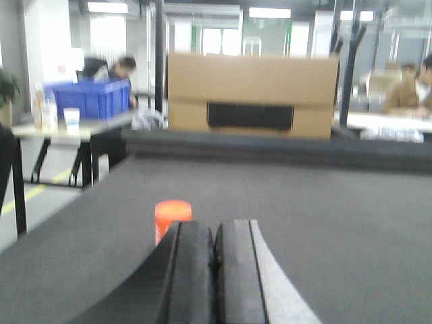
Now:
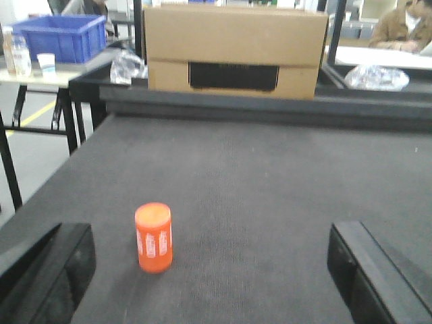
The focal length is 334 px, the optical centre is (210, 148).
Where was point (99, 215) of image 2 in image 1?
[115, 230]
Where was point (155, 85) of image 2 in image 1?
[175, 126]
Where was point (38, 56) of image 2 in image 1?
[65, 110]
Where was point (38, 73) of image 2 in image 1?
[62, 128]
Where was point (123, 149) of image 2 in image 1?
[141, 180]
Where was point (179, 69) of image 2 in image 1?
[198, 110]
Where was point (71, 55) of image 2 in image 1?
[95, 112]
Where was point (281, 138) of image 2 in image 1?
[299, 175]
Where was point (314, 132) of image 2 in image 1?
[333, 171]
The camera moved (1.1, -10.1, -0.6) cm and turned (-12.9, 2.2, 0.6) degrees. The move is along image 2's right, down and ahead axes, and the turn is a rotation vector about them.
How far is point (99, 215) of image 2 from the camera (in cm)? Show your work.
Same point in image 1: (115, 230)
Lens distortion: small
With the camera's turn undone = (115, 230) rotated by (12.9, -2.2, -0.6) degrees = (104, 155)
Shift in y = 155 - 215 = -60 px
Pixels from centre = 155 - 148 = 7 px
Depth = (focal length · move down - pixels from centre · move ahead) / shift = (334 · (-10.1) - 7 · (-0.6)) / (-60) = (-3373.4 - (-4.2)) / (-60) = -3369.2 / (-60) = 56.2 cm
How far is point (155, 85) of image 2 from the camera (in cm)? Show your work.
Same point in image 1: (175, 126)
Lens distortion: small
With the camera's turn undone = (175, 126) rotated by (12.9, -2.2, -0.6) degrees = (160, 48)
Shift in y = 48 - 85 = -37 px
Pixels from centre = 48 - 148 = -100 px
Depth = (focal length · move down - pixels from centre · move ahead) / shift = (334 · (-10.1) - (-100) · (-0.6)) / (-37) = (-3373.4 - 60) / (-37) = -3433.4 / (-37) = 92.8 cm
